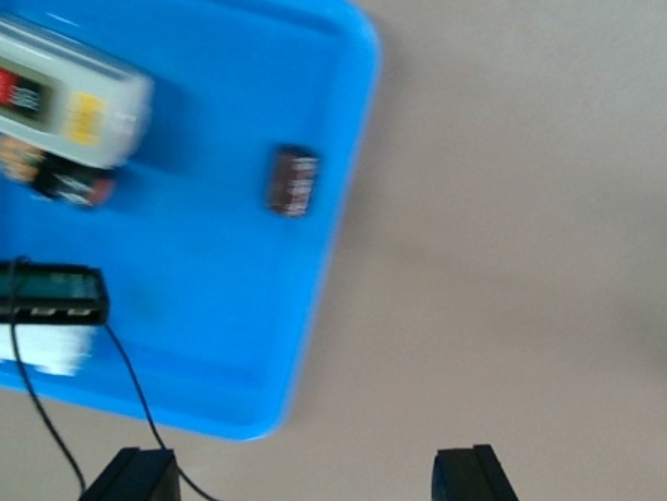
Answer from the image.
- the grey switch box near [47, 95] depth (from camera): 335 mm
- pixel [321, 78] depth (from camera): 374 mm
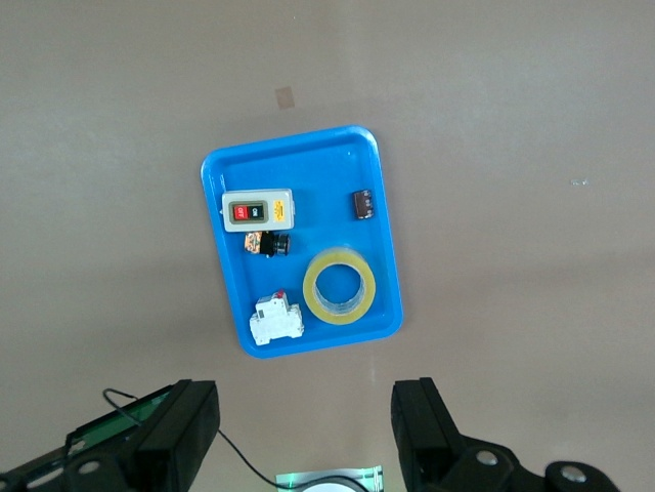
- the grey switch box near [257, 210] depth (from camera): 571 mm
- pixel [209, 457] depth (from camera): 709 mm
